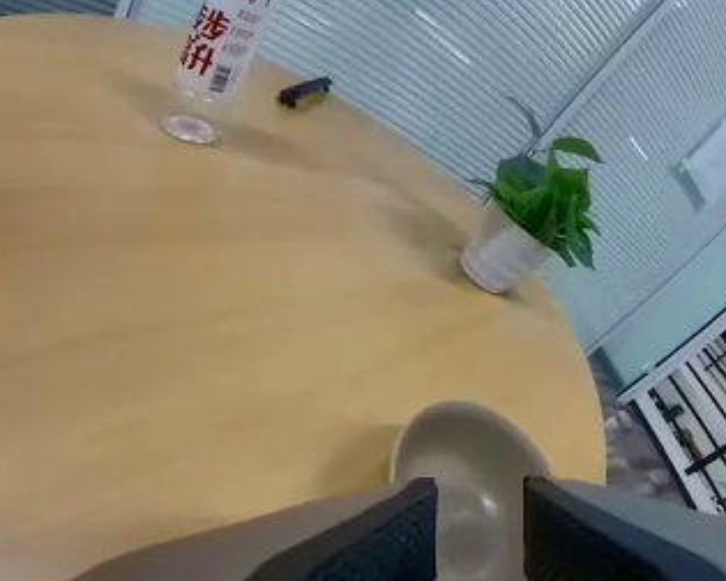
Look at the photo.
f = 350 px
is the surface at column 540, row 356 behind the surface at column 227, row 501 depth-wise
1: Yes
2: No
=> 1
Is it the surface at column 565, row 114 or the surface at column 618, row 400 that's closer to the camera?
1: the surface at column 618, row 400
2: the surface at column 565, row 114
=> 2
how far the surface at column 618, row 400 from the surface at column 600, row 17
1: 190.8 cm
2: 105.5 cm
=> 1
